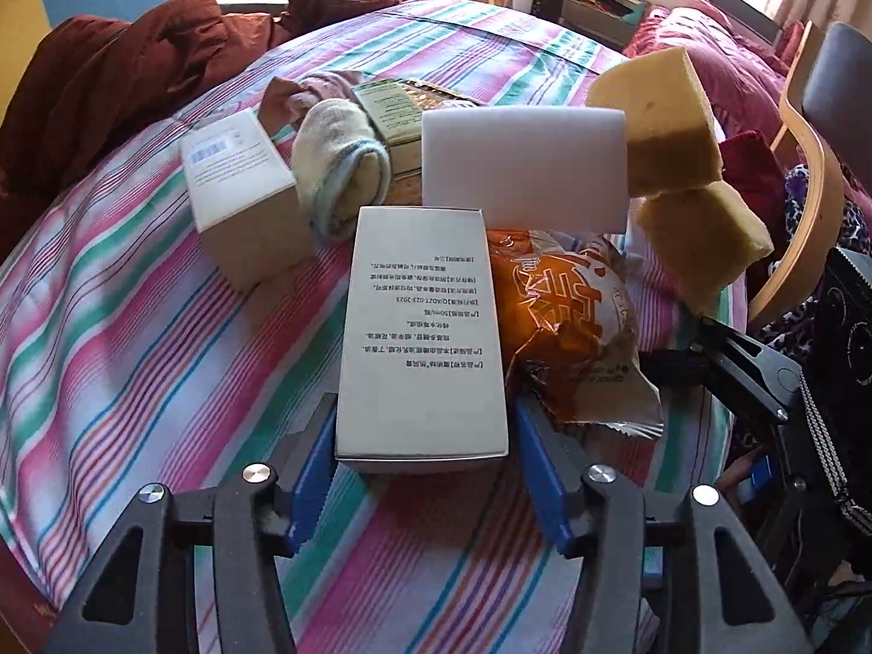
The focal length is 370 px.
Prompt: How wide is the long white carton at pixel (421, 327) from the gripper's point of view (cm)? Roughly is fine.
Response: 5

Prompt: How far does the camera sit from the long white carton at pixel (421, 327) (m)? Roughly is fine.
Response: 0.12

